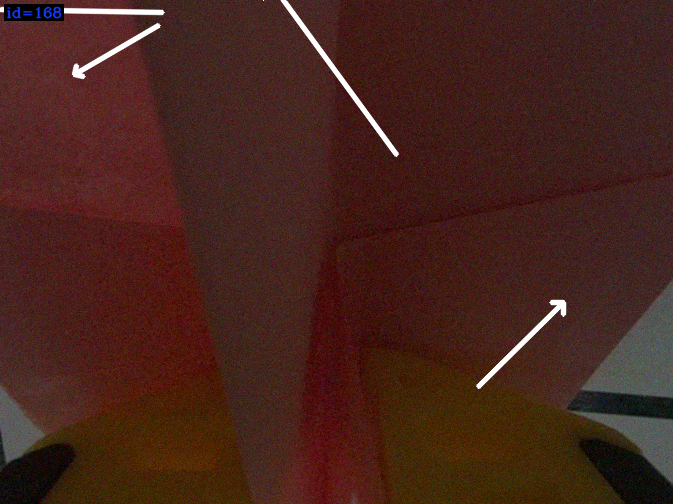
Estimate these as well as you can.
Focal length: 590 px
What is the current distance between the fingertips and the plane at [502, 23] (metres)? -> 0.060 metres
